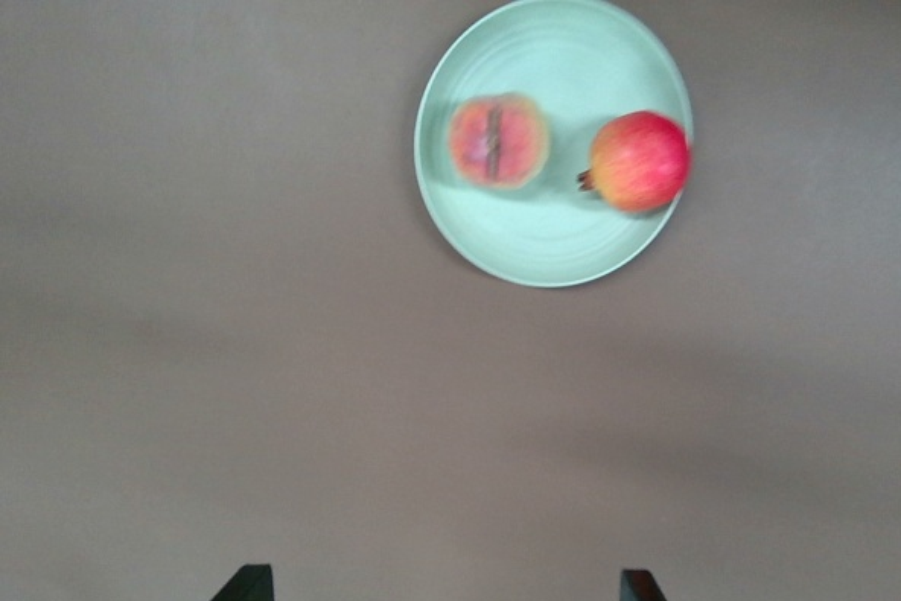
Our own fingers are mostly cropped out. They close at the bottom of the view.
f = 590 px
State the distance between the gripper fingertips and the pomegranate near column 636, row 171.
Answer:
0.37 m
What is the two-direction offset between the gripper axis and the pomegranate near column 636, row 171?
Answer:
right: 0.12 m, up: 0.17 m
